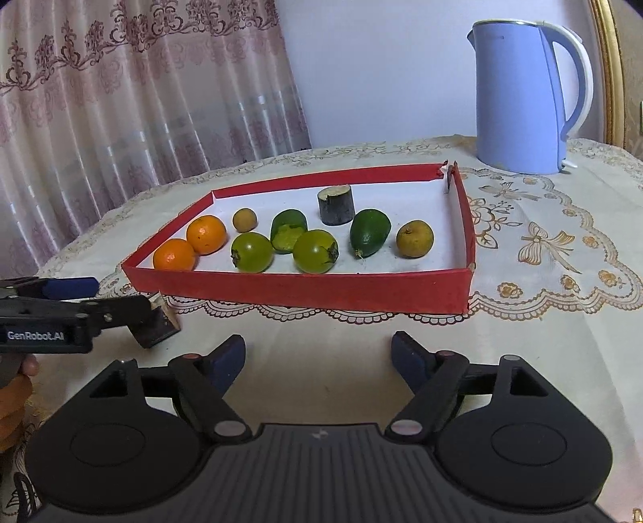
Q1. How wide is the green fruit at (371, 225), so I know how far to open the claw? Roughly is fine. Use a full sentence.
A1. The estimated width of the green fruit at (371, 225) is 0.03 metres.

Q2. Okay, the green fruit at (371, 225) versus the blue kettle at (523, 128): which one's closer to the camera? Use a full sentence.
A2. Looking at the green fruit at (371, 225) and the blue kettle at (523, 128), what sits nearer the lens is the green fruit.

